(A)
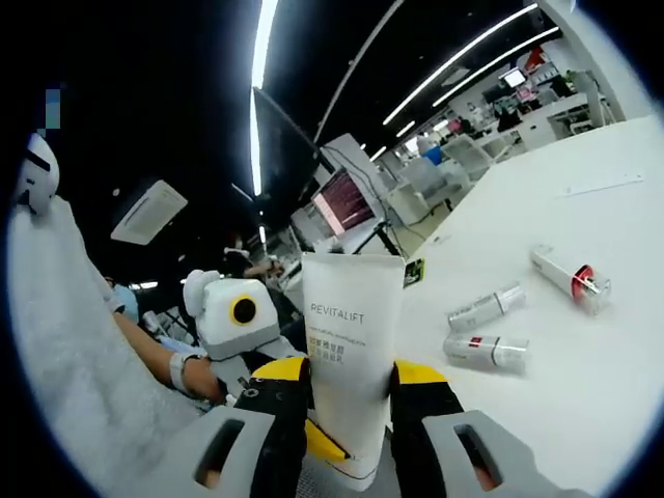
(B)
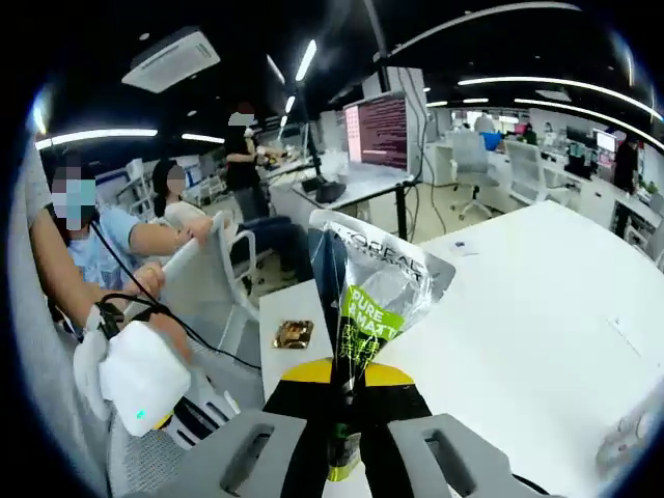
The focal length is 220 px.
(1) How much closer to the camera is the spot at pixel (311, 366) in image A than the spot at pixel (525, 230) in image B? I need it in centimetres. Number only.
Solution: 37.6
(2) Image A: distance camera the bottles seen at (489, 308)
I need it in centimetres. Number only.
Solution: 25.1
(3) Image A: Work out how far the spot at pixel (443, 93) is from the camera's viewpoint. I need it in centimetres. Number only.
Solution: 410.2
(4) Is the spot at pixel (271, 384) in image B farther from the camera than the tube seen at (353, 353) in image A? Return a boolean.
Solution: true
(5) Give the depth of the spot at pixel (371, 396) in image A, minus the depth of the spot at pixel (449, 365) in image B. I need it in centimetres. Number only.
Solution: -14.6
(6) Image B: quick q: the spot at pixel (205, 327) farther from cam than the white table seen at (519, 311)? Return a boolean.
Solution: true
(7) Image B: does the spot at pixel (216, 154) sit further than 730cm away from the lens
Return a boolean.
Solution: false
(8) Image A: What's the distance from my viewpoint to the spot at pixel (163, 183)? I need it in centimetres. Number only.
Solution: 167.4
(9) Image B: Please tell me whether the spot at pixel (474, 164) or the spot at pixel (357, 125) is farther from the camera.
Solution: spot at pixel (474, 164)
